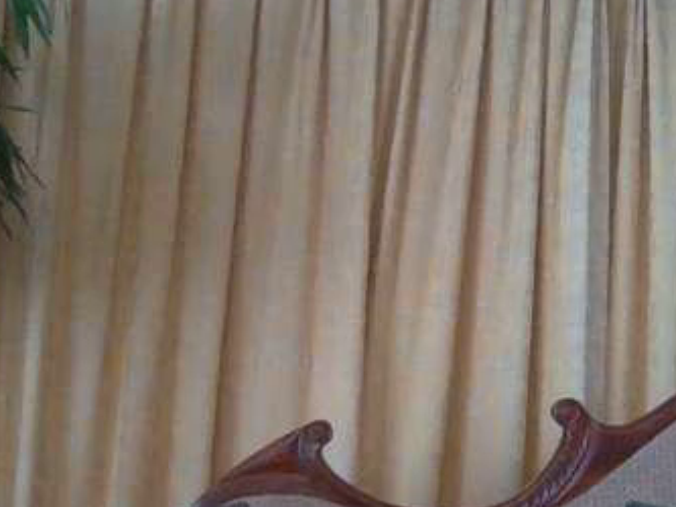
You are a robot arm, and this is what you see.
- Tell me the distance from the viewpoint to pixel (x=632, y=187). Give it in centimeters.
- Approximately 236.1 centimeters.
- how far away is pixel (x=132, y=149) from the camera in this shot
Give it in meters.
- Roughly 2.395 meters.
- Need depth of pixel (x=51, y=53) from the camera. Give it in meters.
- Roughly 2.439 meters from the viewpoint.
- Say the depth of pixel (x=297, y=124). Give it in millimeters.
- That's 2408 millimeters.
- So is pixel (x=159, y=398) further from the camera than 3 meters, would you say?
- Nope.
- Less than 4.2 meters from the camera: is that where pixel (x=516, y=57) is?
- Yep.
